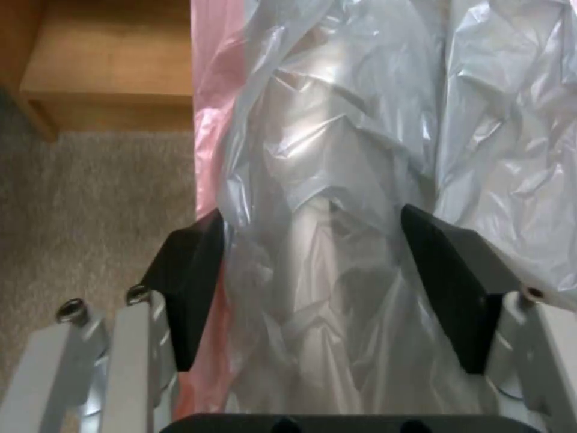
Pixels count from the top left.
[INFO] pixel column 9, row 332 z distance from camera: 12.5 in
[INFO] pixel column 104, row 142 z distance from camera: 15.6 in
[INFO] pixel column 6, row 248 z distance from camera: 13.5 in
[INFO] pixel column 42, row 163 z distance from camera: 14.9 in
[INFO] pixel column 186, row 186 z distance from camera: 15.5 in
